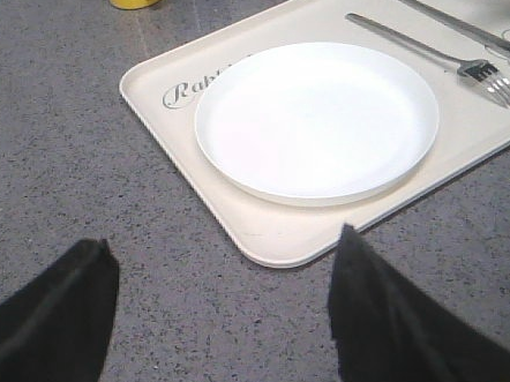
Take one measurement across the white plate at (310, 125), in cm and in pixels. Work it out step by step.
Real size ≈ 18.1 cm
Edges: (195, 124), (437, 124)
Size in pixels = 437 - 195 = 242 px
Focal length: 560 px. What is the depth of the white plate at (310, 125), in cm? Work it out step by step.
Depth = focal length × real size / size in pixels = 560 × 18.1 / 242 = 41.9 cm
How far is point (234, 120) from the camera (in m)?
0.460
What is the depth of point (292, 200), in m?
0.379
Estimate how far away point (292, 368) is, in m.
0.307
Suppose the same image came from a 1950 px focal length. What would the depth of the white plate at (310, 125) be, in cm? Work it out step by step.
Depth = focal length × real size / size in pixels = 1950 × 18.1 / 242 = 145.8 cm
